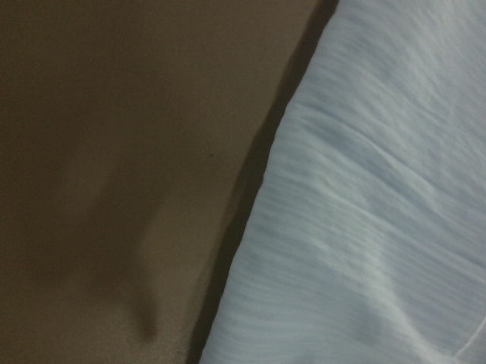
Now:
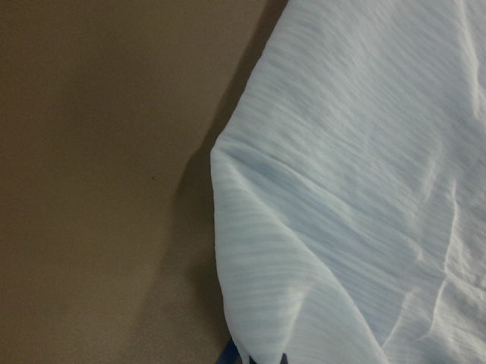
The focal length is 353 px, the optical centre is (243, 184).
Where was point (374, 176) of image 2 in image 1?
[460, 152]
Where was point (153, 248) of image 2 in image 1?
[215, 231]
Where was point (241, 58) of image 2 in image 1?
[315, 13]
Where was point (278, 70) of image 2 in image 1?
[357, 27]
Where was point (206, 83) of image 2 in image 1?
[276, 40]
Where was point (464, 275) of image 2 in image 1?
out of view
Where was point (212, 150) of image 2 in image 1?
[281, 121]
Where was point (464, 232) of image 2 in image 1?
out of view
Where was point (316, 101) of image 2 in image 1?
[399, 63]
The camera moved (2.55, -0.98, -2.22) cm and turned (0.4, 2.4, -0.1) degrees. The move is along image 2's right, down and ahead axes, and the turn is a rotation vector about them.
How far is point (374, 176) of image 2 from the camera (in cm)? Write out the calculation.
In image 1: (460, 152)
Lens distortion: small
Corrected for the turn = (460, 152) rotated by (-0.4, -2.4, 0.1) degrees = (440, 156)
Parallax in x = 440 - 374 = 66 px
Pixels from centre = 440 - 243 = 197 px
Depth = (focal length · move right - pixels from centre · move ahead) / parallax = (353 · 2.55 - 197 · (-2.22)) / 66 = (900.15 - (-437.34)) / 66 = 1337.49 / 66 = 20.3 cm
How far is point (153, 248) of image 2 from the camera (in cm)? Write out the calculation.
In image 1: (215, 231)
Lens distortion: small
Corrected for the turn = (215, 231) rotated by (-0.4, -2.4, 0.1) degrees = (200, 234)
Parallax in x = 200 - 153 = 47 px
Pixels from centre = 200 - 243 = -43 px
Depth = (focal length · move right - pixels from centre · move ahead) / parallax = (353 · 2.55 - (-43) · (-2.22)) / 47 = (900.15 - 95.46) / 47 = 804.69 / 47 = 17.1 cm
